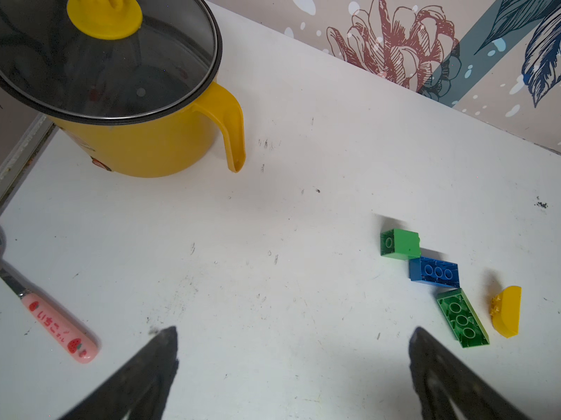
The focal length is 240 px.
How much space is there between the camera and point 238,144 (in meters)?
0.263

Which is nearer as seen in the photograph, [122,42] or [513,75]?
[122,42]

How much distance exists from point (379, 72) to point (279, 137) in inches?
10.86

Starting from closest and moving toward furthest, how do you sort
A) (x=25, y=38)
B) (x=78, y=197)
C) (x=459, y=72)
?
(x=25, y=38)
(x=78, y=197)
(x=459, y=72)

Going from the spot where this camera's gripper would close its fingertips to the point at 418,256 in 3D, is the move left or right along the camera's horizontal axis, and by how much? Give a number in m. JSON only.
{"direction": "right", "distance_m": 0.179}

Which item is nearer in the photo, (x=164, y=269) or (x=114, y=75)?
(x=114, y=75)

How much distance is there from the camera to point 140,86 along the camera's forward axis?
18.8 cm

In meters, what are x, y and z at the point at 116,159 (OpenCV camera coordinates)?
(-0.159, -0.047, 0.237)

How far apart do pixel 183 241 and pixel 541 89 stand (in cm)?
67.0

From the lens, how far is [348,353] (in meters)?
0.281

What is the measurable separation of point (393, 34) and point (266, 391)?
533mm

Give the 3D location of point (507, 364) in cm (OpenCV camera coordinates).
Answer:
(32.1, 20.5, 32.2)

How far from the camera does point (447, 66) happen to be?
0.422 m

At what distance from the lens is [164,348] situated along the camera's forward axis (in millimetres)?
88

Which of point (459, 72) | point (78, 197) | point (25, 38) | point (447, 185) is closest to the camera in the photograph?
point (25, 38)

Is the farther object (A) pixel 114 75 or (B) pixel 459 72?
(B) pixel 459 72

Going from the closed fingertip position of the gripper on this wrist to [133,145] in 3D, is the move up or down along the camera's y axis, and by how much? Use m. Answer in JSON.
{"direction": "up", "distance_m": 0.102}

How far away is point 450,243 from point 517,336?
155 mm

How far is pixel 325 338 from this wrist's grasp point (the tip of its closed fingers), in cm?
21.3

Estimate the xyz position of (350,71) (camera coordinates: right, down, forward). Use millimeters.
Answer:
(129, -238, 422)

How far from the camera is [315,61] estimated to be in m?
0.410

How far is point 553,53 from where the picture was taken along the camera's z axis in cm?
36.7

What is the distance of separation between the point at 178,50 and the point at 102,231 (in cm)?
19.3

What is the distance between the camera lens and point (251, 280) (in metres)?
0.282

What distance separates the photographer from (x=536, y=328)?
0.349 metres

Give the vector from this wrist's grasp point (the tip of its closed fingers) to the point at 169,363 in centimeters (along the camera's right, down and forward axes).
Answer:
(-4.6, 0.6, -0.4)

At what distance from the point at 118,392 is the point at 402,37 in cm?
53.5
